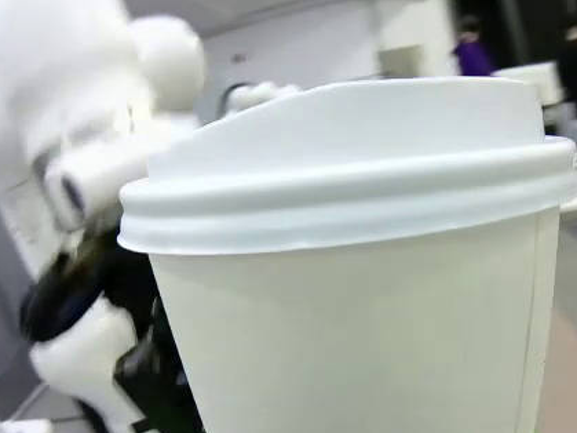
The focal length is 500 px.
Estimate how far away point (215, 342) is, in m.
0.072
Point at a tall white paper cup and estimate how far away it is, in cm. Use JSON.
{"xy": [349, 239], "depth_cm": 5.9}
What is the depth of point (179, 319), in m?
0.076
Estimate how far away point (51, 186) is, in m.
0.214
